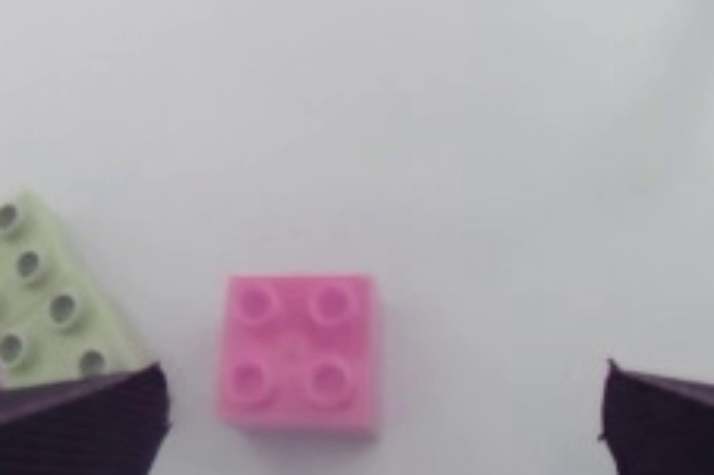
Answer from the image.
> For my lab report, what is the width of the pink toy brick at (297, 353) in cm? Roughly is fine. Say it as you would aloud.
Three centimetres.
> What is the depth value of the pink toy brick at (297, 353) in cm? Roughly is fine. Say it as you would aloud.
Fourteen centimetres.
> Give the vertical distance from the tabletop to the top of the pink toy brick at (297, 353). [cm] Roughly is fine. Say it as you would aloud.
Two centimetres.
